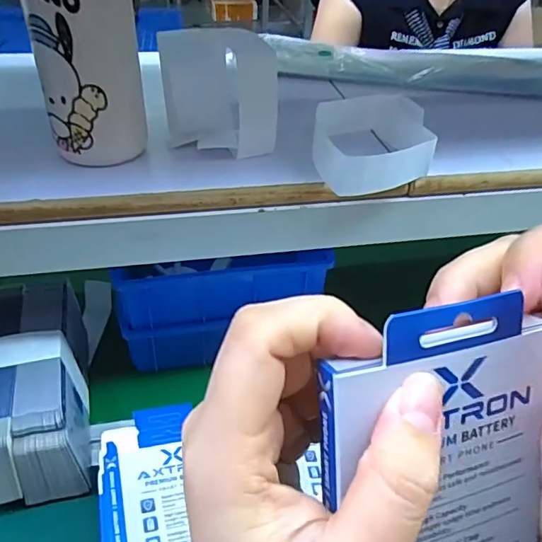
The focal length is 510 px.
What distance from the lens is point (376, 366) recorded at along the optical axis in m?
0.14

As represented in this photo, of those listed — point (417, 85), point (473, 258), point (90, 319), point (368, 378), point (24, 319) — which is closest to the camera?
point (368, 378)

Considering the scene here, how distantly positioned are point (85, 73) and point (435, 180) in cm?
24.5

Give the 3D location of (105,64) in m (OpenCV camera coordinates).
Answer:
(-0.102, -0.127, 0.316)

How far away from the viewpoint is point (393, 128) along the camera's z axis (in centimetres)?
40.9

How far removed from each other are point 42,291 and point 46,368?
0.308ft

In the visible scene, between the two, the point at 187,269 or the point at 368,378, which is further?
the point at 187,269

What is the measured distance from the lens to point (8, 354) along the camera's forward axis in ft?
1.34

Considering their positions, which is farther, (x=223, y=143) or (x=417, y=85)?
(x=417, y=85)

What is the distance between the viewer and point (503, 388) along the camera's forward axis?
161 millimetres

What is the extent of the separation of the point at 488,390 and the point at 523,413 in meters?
0.02

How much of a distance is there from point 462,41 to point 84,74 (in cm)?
92.9

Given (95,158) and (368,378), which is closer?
(368,378)

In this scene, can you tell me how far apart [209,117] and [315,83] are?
0.17 metres

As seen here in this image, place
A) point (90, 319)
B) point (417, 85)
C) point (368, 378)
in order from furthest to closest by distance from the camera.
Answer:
point (90, 319) → point (417, 85) → point (368, 378)

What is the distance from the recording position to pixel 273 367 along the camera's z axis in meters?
0.14

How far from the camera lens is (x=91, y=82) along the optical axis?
1.039ft

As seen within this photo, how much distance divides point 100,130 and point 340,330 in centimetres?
25.9

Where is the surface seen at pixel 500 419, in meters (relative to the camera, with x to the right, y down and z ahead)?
(0.073, 0.047, 0.163)

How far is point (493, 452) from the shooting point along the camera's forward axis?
0.17 m

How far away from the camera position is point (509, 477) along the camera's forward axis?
17.2 centimetres

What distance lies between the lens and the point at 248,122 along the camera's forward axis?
36.2 cm

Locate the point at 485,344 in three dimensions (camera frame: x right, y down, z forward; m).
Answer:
(0.064, 0.022, 0.154)
